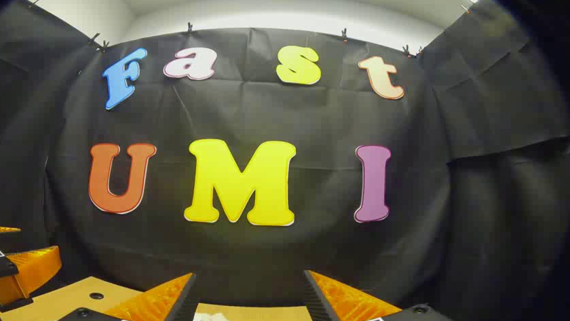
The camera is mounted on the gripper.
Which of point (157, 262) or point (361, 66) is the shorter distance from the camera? Point (157, 262).
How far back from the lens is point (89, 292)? Roughly 14.2 inches.
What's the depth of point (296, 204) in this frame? Roughly 28.6 inches.
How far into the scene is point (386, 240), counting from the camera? Roughly 29.0 inches.
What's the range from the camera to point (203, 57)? Roughly 32.7 inches.
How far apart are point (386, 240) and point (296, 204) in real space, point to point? Roughly 16.2 inches.
